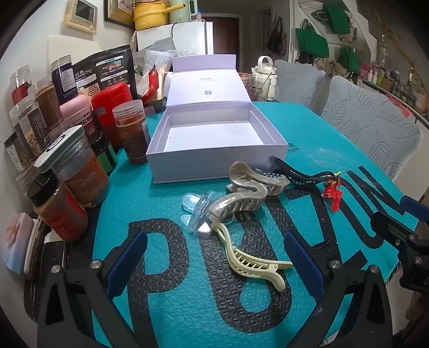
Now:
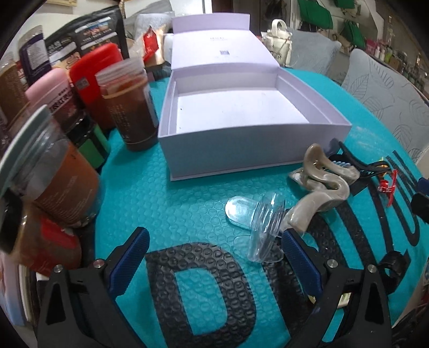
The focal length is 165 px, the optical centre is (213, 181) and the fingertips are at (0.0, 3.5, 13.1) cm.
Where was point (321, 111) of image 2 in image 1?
[271, 136]
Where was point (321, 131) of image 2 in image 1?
[264, 150]
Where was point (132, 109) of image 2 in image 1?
[134, 136]
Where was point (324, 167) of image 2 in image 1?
[249, 176]
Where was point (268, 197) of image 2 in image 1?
[208, 194]
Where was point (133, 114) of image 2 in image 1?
[135, 139]
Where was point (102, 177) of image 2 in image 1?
[110, 179]
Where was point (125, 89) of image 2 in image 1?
[130, 123]
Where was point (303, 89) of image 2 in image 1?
[263, 120]
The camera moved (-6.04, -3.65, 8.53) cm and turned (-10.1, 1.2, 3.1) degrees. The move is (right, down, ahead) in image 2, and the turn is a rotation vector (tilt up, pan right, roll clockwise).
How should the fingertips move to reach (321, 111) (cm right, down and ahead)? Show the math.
Match in image 1: (271, 136)
Lens distortion: too large to triangulate
Depth by eye ~ 19.1 cm
Right of the camera ~ 16.1 cm
Down from the camera ~ -10.4 cm
From the fingertips = (right, down, depth) - fingertips = (16.1, -10.4, 19.1) - (0.0, 3.5, 13.1) = (16.1, -13.9, 6.0) cm
Between the fingers? no
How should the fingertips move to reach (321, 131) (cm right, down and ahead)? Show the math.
Match in image 1: (264, 150)
Lens distortion: too large to triangulate
Depth by eye ~ 14.2 cm
Right of the camera ~ 11.6 cm
Down from the camera ~ -5.3 cm
From the fingertips = (right, down, depth) - fingertips = (11.6, -5.3, 14.2) - (0.0, 3.5, 13.1) = (11.6, -8.8, 1.1) cm
Between the fingers? no
